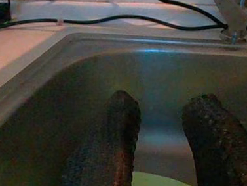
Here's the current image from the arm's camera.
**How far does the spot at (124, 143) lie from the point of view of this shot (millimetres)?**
approximately 70 millimetres

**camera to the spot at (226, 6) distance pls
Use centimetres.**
approximately 33.1 centimetres

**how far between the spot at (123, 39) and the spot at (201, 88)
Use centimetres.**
approximately 13.9 centimetres

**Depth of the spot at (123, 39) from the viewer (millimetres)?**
approximately 402 millimetres

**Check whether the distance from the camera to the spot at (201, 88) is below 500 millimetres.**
yes

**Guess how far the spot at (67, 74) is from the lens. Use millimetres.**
approximately 343 millimetres

